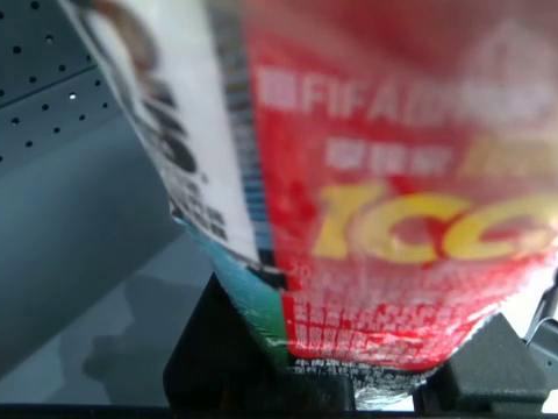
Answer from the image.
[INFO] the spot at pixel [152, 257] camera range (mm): 303
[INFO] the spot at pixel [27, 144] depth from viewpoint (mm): 334
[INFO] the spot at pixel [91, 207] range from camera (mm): 324
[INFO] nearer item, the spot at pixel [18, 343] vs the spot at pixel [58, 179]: spot at pixel [18, 343]
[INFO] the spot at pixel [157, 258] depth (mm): 303
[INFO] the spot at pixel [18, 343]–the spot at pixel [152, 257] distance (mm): 100
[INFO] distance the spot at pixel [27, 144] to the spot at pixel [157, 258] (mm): 155
